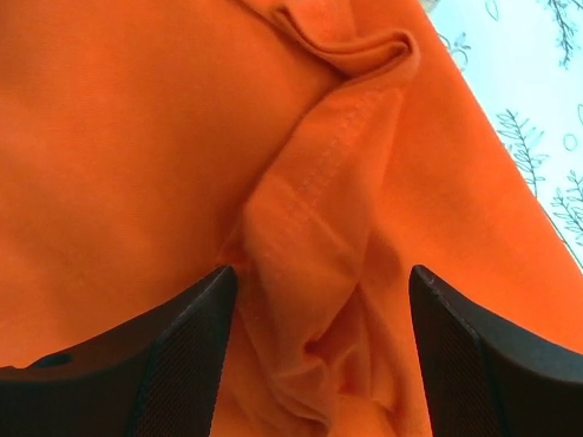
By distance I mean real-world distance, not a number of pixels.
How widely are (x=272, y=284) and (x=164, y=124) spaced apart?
6.0cm

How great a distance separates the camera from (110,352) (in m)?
0.08

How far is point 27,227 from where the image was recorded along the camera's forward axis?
15.0 centimetres

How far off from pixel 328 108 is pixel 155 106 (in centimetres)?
5.4

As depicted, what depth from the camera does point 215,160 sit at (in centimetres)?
15.1

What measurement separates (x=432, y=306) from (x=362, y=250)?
0.114 feet

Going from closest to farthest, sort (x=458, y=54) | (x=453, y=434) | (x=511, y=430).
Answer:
(x=511, y=430)
(x=453, y=434)
(x=458, y=54)

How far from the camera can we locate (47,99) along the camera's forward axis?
14.3cm

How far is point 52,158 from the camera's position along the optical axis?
0.15 meters

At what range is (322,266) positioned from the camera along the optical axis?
14.3cm

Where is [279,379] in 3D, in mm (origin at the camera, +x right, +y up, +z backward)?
(-4, -50, -144)

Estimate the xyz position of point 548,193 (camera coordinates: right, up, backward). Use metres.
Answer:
(0.099, 0.010, -0.172)

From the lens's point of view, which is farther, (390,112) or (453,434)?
(390,112)

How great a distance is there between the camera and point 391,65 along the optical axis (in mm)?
138

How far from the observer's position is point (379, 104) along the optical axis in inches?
5.56

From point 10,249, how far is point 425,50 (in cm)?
14.7

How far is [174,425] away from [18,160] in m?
0.10

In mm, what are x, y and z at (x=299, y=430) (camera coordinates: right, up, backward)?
(3, -70, -153)

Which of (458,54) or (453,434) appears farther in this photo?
(458,54)

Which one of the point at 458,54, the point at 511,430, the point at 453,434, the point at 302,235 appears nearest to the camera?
the point at 511,430

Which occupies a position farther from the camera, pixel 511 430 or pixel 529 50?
pixel 529 50

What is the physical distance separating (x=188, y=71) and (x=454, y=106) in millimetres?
86

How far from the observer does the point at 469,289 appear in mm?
157
